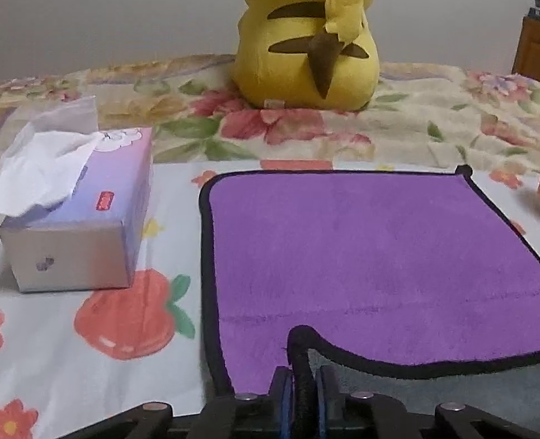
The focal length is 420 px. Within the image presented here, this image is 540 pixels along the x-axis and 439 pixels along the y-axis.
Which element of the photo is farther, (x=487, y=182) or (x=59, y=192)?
(x=487, y=182)

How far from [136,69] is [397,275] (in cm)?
72.6

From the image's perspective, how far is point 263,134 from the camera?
1.788 feet

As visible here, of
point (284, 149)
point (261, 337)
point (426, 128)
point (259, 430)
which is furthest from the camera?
point (426, 128)

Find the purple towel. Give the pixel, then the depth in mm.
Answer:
(376,251), 313 mm

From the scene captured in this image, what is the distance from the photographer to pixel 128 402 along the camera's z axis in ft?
0.641

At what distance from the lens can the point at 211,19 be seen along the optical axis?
144.2 cm

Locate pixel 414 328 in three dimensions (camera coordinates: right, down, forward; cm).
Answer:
(9.2, 6.8, 24.8)

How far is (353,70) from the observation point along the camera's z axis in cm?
59.6

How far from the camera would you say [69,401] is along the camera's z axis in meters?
0.192

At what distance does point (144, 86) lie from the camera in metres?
0.728

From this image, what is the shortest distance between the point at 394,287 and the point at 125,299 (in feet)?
0.603

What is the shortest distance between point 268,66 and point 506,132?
1.454 feet

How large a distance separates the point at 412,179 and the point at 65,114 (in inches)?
13.37

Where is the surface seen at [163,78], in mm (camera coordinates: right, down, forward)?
(-208, -276, 757)

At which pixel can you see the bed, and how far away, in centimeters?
[23,341], 22.2 centimeters

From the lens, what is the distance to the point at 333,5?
20.81 inches

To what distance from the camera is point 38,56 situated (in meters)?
1.380

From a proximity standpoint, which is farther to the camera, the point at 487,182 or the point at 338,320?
the point at 487,182
